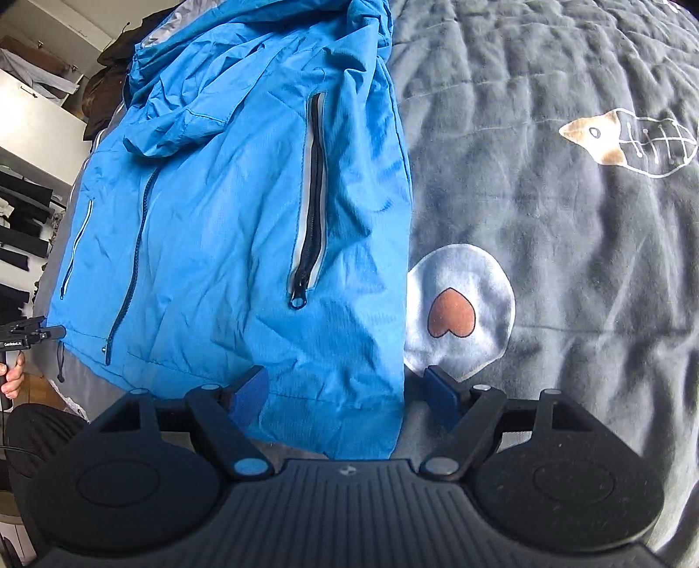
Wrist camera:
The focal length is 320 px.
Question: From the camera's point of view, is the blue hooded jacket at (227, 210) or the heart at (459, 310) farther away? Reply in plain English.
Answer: Farther: the blue hooded jacket

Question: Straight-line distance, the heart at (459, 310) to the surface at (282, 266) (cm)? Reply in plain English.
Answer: Looks like 9.2 centimeters.

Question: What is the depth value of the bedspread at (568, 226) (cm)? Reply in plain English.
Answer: Depth: 13.8 centimeters.

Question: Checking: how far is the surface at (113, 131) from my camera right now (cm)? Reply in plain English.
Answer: Approximately 37.1 centimeters.

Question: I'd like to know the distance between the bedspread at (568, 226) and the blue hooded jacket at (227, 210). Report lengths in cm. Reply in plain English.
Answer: Best guess: 21.4 centimeters.

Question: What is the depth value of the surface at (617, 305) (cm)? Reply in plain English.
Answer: Maybe 11.8 centimeters.

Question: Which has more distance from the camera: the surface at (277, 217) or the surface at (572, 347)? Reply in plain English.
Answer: The surface at (277, 217) is further.

